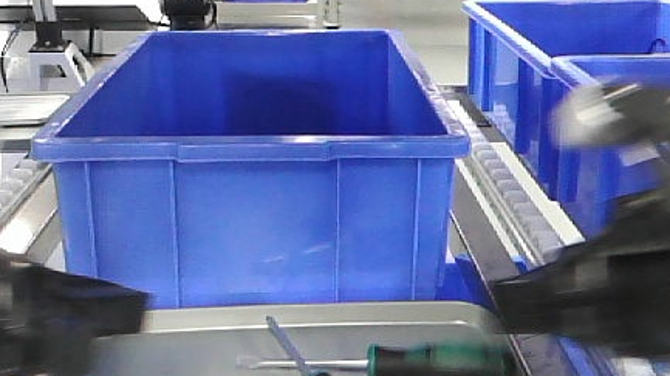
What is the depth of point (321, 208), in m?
0.642
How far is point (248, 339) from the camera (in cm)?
63.6
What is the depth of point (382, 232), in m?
0.650
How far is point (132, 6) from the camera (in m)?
1.802
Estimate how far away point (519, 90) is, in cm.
100.4
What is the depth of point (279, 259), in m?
0.653
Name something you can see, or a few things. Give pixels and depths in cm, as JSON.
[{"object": "large steel tray", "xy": [189, 372], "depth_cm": 59.4}]
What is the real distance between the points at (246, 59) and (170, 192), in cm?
44.9
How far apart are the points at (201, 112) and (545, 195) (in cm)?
47.7
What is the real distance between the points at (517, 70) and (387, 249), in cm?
43.3
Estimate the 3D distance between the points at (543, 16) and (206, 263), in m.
0.848
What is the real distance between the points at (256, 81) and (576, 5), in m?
0.590
